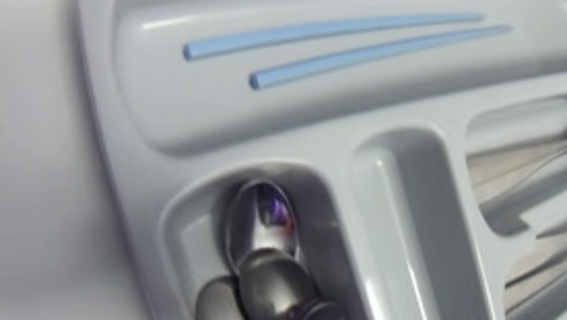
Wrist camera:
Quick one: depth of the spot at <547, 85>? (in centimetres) 19.7
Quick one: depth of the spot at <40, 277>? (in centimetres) 15.4
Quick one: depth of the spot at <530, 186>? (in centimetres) 24.3
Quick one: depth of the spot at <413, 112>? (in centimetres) 17.1
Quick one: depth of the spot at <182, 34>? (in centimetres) 18.9
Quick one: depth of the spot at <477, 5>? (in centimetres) 26.0
